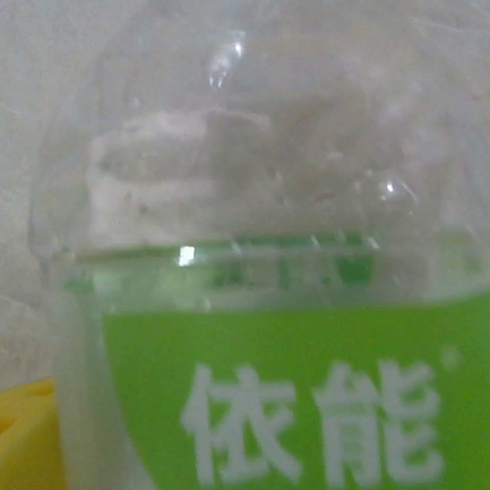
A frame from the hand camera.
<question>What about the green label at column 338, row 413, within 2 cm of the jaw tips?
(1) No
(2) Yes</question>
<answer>1</answer>
